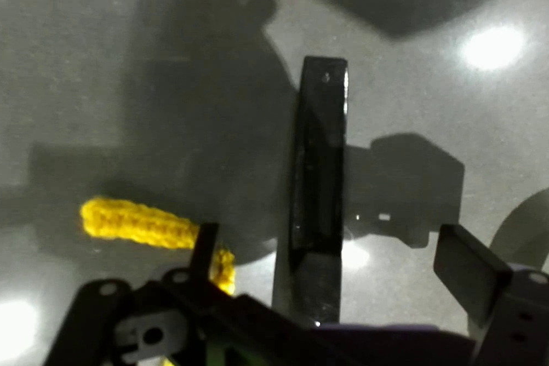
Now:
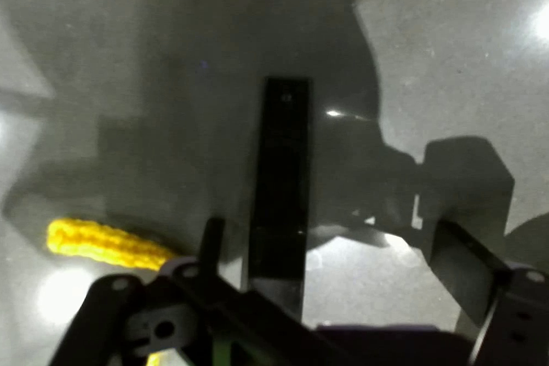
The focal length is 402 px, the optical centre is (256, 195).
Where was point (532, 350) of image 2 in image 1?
on the gripper
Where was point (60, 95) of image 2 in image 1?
[103, 73]
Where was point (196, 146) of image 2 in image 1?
[237, 126]
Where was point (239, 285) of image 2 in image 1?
[274, 266]
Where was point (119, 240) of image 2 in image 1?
[160, 221]
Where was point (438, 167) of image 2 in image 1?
[457, 147]
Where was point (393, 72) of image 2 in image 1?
[420, 57]
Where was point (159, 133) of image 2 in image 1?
[201, 114]
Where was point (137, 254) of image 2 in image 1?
[180, 235]
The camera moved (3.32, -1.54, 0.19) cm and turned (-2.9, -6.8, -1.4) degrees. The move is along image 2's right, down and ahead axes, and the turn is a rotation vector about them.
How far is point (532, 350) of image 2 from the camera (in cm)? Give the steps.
Same point in image 1: it moves with the camera, so can't triangulate
Estimated depth ~ 8.1 cm
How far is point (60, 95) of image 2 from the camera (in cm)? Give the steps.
Same point in image 1: (103, 73)
Lens distortion: small
With the camera's turn undone = (103, 73) rotated by (2.9, 6.8, 1.4) degrees = (157, 52)
Parallax in x = 157 - 60 = 97 px
Pixels from centre = 157 - 256 = -99 px
Depth = (focal length * move right - pixels from centre * move ahead) / parallax = (402 * 3.32 - (-99) * 0.19) / 97 = (1334.64 - (-18.81)) / 97 = 1353.45 / 97 = 14.0 cm
